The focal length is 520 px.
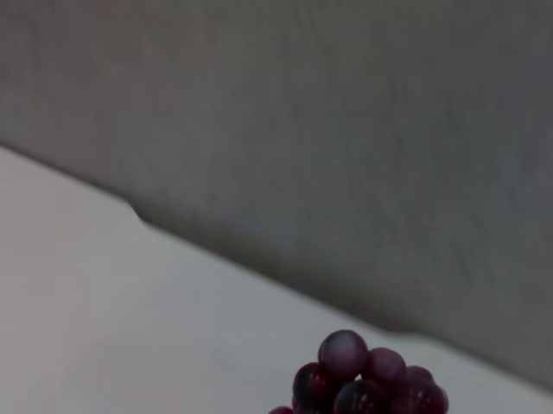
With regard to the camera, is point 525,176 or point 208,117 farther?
point 208,117

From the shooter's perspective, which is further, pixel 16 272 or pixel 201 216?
pixel 201 216

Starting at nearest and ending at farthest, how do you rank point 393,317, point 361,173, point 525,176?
point 525,176 → point 361,173 → point 393,317

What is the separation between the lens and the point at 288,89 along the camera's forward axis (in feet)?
1.699

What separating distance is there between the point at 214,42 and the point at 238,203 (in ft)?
0.597

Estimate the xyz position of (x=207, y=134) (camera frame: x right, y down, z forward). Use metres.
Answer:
(-0.083, -0.082, 0.586)

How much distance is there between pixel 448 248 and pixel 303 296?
0.626 ft

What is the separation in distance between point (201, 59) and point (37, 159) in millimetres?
324

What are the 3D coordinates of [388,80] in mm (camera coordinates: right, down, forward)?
(95, -115, 471)

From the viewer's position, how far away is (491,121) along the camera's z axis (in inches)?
17.64

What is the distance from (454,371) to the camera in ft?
1.744

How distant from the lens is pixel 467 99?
0.449m

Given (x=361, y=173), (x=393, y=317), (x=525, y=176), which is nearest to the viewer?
(x=525, y=176)

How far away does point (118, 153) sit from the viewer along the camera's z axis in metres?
0.659

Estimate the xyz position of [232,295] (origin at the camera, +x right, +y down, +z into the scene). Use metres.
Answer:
(-0.053, 0.094, 0.561)

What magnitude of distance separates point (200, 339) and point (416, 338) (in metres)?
0.230

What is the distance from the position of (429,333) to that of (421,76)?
285 mm

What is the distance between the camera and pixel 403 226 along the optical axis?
1.743 ft

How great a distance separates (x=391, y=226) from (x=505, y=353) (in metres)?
0.180

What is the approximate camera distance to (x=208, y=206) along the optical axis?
637 mm

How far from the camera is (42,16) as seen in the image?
61.1 cm

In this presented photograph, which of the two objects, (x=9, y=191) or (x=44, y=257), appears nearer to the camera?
(x=44, y=257)

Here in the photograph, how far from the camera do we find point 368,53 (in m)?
0.468
